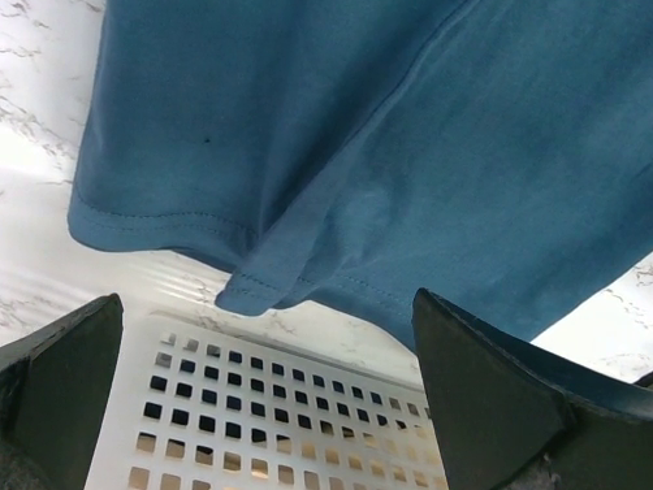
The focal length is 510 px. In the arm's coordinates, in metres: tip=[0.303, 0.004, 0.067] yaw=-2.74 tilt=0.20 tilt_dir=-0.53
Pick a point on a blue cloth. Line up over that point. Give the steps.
Blue cloth: at (354, 117)
Where the gripper would land: (278, 224)
Offset right in the picture ≈ 0.022 m
Offset up in the picture ≈ 0.035 m
Picture right, in the arm's axes = (cos(yaw), sin(yaw)) = (cos(-2.74), sin(-2.74)) = (-0.920, -0.391)
Picture up, in the arm's axes = (-sin(yaw), cos(yaw)) = (0.391, -0.920)
Move = offset right × picture right + offset up × picture up = 0.022 × (-0.920, -0.391) + 0.035 × (0.391, -0.920) = (-0.007, -0.041) m
New position = tip + move = (0.303, 0.004) + (-0.007, -0.041) = (0.296, -0.037) m
Distance to move = √((-0.007)² + (-0.041)²) = 0.042 m
Lined up to begin with (within 0.02 m)? 0.042 ≥ 0.02, so no
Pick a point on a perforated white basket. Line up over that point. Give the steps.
Perforated white basket: at (238, 442)
Where the gripper would land: (278, 224)
Offset right in the picture ≈ -0.010 m
Offset up in the picture ≈ -0.071 m
Picture right, in the arm's axes = (cos(yaw), sin(yaw)) = (cos(-2.74), sin(-2.74)) = (-0.920, -0.391)
Picture up, in the arm's axes = (-sin(yaw), cos(yaw)) = (0.391, -0.920)
Move = offset right × picture right + offset up × picture up = -0.010 × (-0.920, -0.391) + (-0.071) × (0.391, -0.920) = (-0.019, 0.069) m
New position = tip + move = (0.303, 0.004) + (-0.019, 0.069) = (0.284, 0.073) m
Distance to move = √((-0.019)² + 0.069²) = 0.072 m
Lined up to begin with (within 0.02 m)? 0.072 ≥ 0.02, so no
